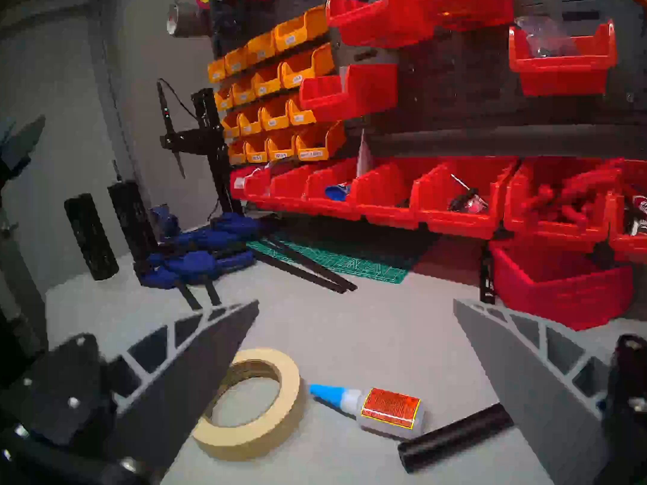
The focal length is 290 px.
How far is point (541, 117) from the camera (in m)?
0.40
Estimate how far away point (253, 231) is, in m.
0.67
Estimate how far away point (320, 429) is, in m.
0.24
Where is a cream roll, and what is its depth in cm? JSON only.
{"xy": [242, 444], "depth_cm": 20.8}
